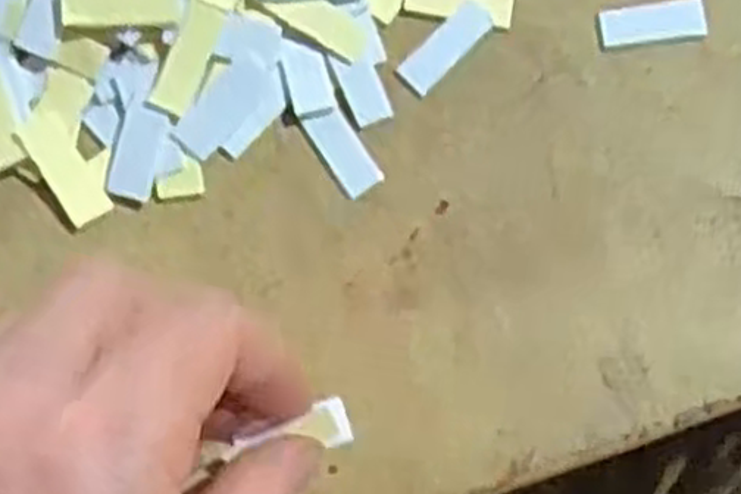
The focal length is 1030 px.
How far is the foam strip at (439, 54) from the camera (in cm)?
26.9
